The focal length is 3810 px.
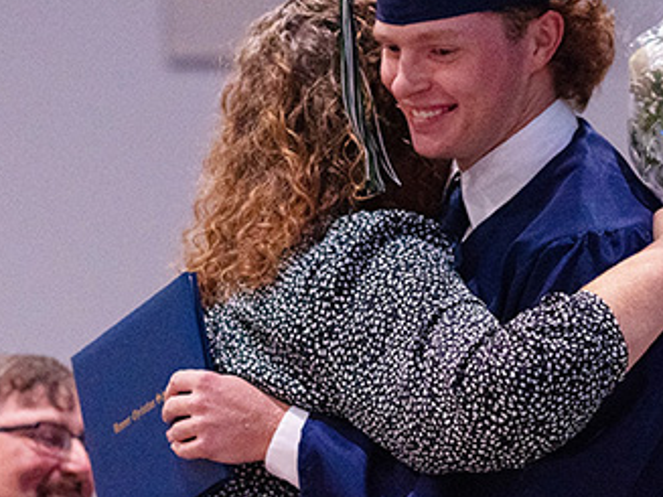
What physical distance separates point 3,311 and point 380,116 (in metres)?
8.93

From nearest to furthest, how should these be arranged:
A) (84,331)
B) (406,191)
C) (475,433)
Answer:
1. (475,433)
2. (406,191)
3. (84,331)

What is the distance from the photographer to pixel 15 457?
670 centimetres

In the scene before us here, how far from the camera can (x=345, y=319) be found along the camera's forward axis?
4.15 metres

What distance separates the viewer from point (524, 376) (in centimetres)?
382

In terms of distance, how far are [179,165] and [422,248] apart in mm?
9422

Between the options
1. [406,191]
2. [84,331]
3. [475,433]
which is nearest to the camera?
[475,433]

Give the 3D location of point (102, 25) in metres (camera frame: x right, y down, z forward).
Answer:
(-0.81, -0.79, 13.52)

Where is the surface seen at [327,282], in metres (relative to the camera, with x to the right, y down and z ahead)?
(0.00, 0.04, 4.19)

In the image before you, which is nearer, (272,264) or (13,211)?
(272,264)

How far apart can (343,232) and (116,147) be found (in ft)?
30.5

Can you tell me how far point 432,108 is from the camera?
4.34 meters

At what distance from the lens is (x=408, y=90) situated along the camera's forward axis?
434cm

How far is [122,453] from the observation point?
4.67m

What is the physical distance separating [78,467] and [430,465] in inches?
113

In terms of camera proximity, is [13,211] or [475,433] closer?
[475,433]

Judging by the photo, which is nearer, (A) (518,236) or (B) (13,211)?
(A) (518,236)

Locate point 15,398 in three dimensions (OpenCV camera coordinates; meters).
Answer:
(-0.57, 0.27, 6.83)

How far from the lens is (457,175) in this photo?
15.2 ft

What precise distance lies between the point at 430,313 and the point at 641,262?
0.75ft

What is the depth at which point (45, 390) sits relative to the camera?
6.89 m

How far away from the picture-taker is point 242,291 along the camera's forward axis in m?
4.43

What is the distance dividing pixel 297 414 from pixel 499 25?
1.66 feet
